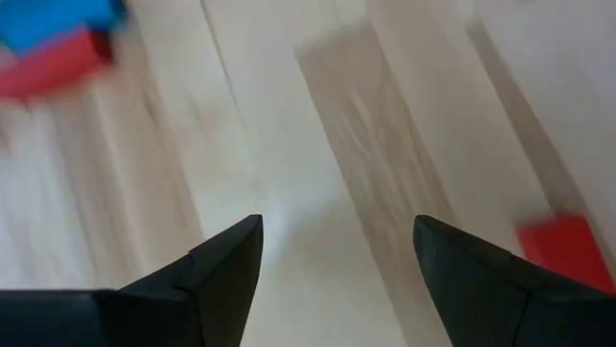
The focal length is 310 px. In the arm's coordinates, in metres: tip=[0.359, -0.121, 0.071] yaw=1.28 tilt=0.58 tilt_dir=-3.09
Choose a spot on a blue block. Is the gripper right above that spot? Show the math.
Blue block: at (35, 19)
Where the gripper would land: (354, 233)
Error right in the picture ≈ -0.193 m
Error up in the picture ≈ 0.131 m
Picture right, in the arm's axes = (cos(yaw), sin(yaw)) = (cos(1.28), sin(1.28)) = (0.287, 0.958)
Picture up, in the arm's axes = (-sin(yaw), cos(yaw)) = (-0.958, 0.287)
Move = error right × picture right + error up × picture up = -0.193 × (0.287, 0.958) + 0.131 × (-0.958, 0.287) = (-0.181, -0.147) m
Target = tip + move = (0.359, -0.121) + (-0.181, -0.147) = (0.178, -0.268) m
Length of the move = √((-0.181)² + (-0.147)²) = 0.233 m
Lined up (within 0.02 m)? 0.233 ≥ 0.02, so no
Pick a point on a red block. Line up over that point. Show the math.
Red block: at (67, 59)
Where the gripper would land: (354, 233)
Error right in the picture ≈ -0.169 m
Error up in the picture ≈ 0.105 m
Picture right, in the arm's axes = (cos(yaw), sin(yaw)) = (cos(1.28), sin(1.28)) = (0.287, 0.958)
Picture up, in the arm's axes = (-sin(yaw), cos(yaw)) = (-0.958, 0.287)
Move = error right × picture right + error up × picture up = -0.169 × (0.287, 0.958) + 0.105 × (-0.958, 0.287) = (-0.149, -0.132) m
Target = tip + move = (0.359, -0.121) + (-0.149, -0.132) = (0.210, -0.253) m
Length of the move = √((-0.149)² + (-0.132)²) = 0.199 m
Lined up already (within 0.02 m)? 0.199 ≥ 0.02, so no
